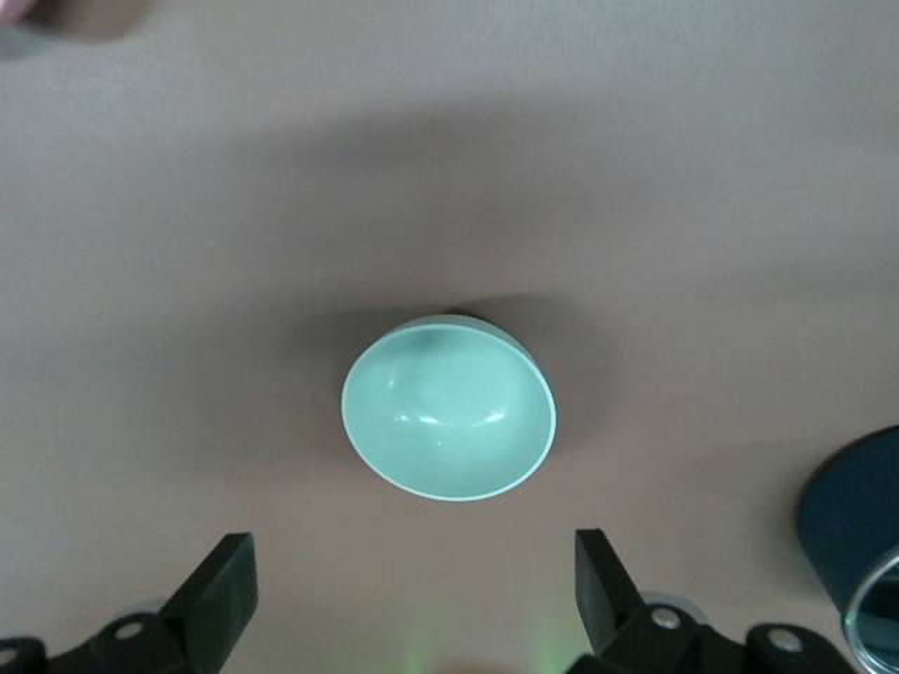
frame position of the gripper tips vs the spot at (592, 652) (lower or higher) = higher
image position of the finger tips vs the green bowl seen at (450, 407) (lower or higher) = lower
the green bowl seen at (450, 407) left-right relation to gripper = right
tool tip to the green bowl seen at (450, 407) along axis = 22.7 cm
